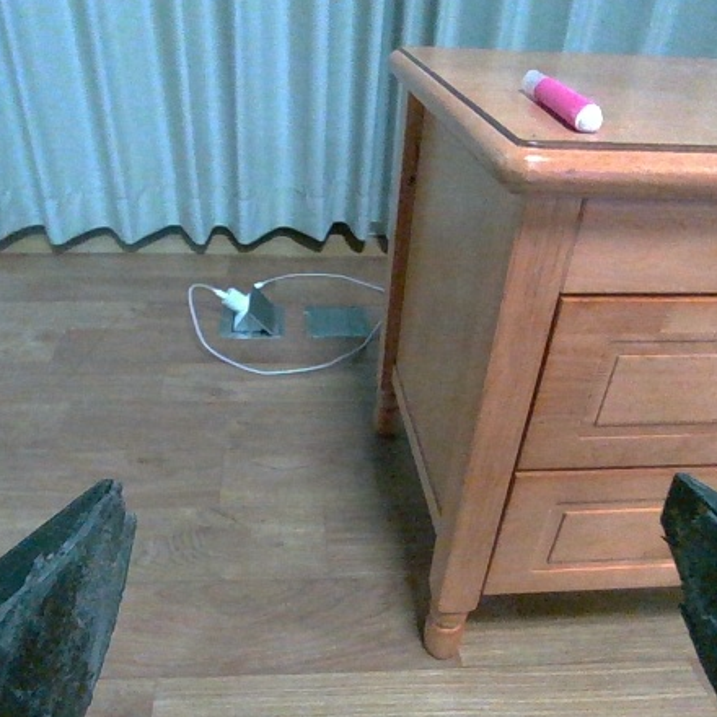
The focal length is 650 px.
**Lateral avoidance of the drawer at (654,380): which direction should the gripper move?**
Left

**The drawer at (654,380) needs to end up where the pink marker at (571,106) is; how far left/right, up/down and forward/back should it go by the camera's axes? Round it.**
9 centimetres left, 17 centimetres up, 7 centimetres back

